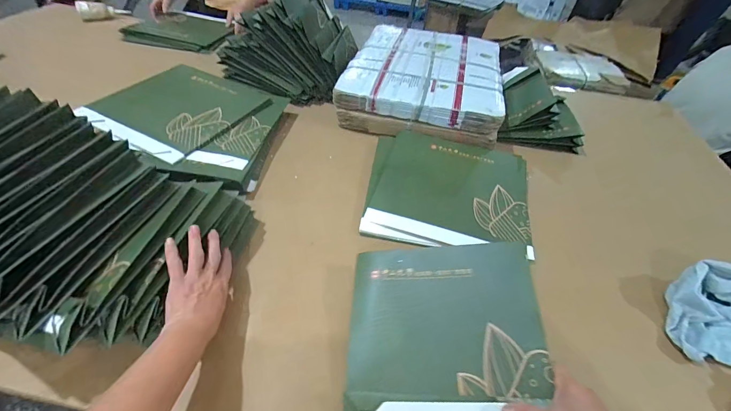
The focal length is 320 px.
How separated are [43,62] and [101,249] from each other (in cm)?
108.0

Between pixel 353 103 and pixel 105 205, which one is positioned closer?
pixel 105 205

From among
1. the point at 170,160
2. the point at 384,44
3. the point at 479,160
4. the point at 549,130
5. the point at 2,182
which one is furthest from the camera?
the point at 384,44

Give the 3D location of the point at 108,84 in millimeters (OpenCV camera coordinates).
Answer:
(-987, -463, 1222)

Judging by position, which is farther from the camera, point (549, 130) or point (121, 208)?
point (549, 130)

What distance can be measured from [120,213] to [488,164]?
73.1 centimetres

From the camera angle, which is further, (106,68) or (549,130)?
(106,68)

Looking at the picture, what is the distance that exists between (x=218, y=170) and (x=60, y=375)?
0.401 metres

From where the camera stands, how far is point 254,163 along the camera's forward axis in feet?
2.319

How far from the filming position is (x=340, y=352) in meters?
0.485

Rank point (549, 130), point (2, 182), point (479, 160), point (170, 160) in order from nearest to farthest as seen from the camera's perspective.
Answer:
point (2, 182)
point (170, 160)
point (479, 160)
point (549, 130)

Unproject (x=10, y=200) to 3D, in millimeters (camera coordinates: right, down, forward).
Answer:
(-453, -6, 406)

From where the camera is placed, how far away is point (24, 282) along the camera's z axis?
36.6cm

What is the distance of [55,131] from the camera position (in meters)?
0.480

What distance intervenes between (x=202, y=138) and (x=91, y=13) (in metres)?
0.924

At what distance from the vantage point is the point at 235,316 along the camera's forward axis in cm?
51.1

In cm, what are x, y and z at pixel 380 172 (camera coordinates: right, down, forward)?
(3.5, -7.7, 73.6)

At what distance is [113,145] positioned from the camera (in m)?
0.500

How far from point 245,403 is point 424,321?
270 mm

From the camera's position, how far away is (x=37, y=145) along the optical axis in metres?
0.461

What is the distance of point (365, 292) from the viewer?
50.7 cm

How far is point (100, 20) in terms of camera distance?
116.6 centimetres

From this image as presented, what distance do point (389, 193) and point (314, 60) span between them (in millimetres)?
465
